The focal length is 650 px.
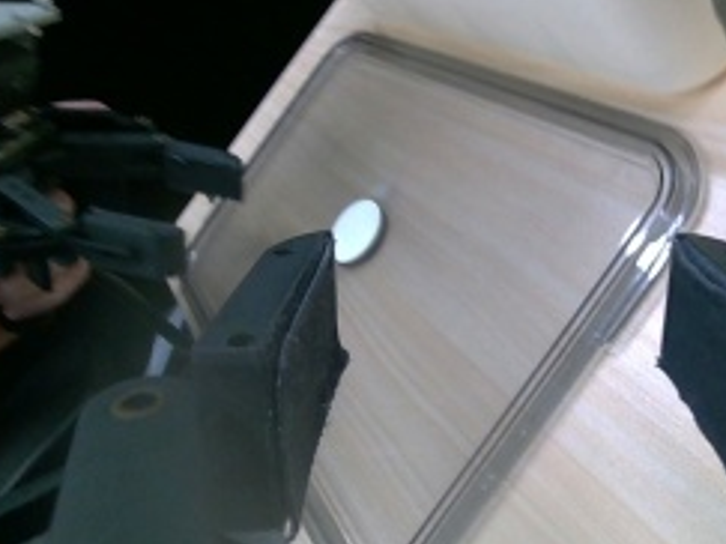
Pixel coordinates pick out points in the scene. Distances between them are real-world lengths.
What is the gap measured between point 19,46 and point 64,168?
0.06 metres

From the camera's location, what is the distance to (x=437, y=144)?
0.32 meters

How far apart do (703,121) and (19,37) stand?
0.29 m

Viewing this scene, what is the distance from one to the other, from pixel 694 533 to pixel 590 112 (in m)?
0.16

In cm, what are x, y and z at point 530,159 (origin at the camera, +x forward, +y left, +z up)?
(26.8, -7.1, 4.8)

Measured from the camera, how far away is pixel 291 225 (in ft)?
1.27

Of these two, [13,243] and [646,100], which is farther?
[13,243]

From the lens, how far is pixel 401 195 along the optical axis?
1.060 ft

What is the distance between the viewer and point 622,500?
7.30 inches

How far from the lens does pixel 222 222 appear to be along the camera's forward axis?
1.495 ft

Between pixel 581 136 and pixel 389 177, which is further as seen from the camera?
pixel 389 177

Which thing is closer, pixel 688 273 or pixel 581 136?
pixel 688 273

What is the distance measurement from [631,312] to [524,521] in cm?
7.6

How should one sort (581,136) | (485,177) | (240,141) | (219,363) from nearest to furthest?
(219,363), (581,136), (485,177), (240,141)

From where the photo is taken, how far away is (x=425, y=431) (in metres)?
0.25

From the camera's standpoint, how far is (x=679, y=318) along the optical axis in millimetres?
91

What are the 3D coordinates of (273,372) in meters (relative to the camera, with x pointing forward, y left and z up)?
(0.070, 0.009, -0.010)

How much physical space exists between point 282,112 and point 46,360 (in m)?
0.22

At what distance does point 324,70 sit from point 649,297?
30.6 cm

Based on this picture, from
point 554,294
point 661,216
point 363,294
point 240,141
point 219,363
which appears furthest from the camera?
point 240,141

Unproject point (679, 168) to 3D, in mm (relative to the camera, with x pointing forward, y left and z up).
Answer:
(213, -110, 36)

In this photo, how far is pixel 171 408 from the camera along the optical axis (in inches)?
2.76

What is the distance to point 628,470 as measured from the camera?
187 mm
